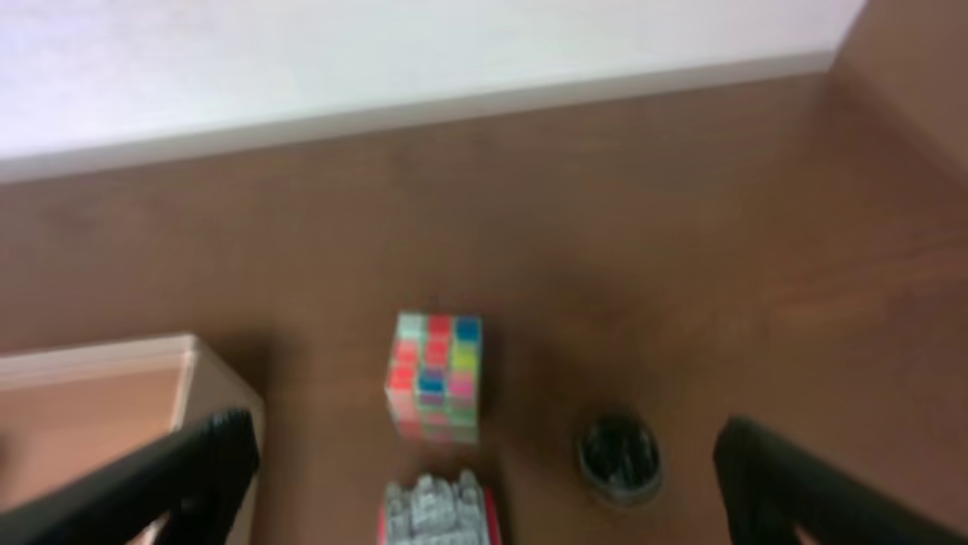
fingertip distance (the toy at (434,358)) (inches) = 8.6
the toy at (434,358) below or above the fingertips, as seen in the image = above
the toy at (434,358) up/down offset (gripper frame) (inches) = down 4.2
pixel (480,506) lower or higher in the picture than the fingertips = lower
